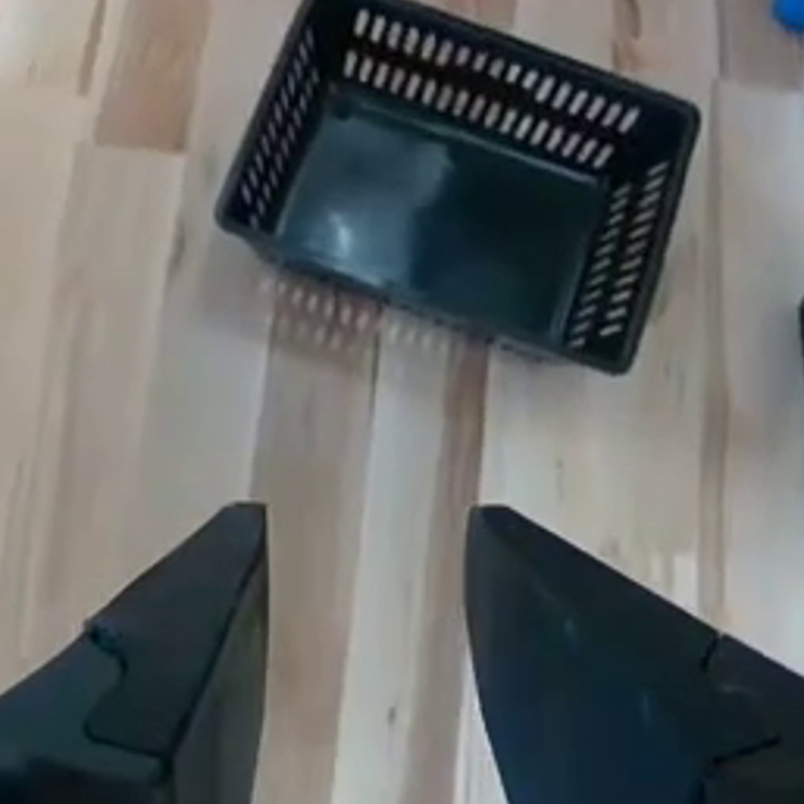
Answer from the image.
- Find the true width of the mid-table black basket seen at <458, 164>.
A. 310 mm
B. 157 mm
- B.
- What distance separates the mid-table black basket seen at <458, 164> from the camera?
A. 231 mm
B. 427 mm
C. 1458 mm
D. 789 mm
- B.
